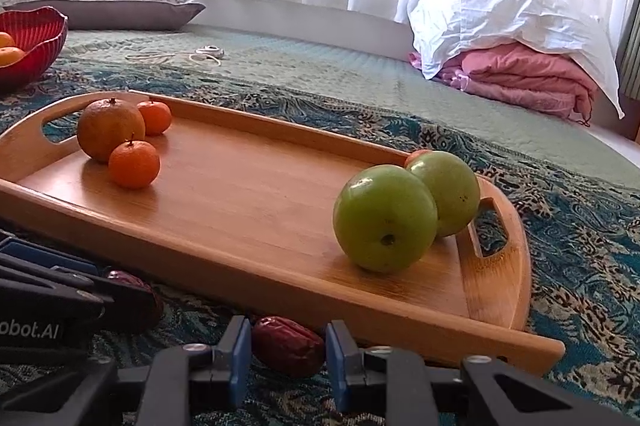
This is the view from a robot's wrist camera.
Prompt: Planning a pinch grasp on the green apple @ 385,214: how wide is it?
Response: Somewhere near 5.7 cm.

Prompt: Farther one, the pink blanket @ 512,73 or the green apple @ 385,214?
Response: Looks like the pink blanket.

Prompt: Not the pixel distance, the real one: how far is the green apple @ 385,214 from the red bowl @ 38,32?
Response: Around 62.6 cm, point to point.

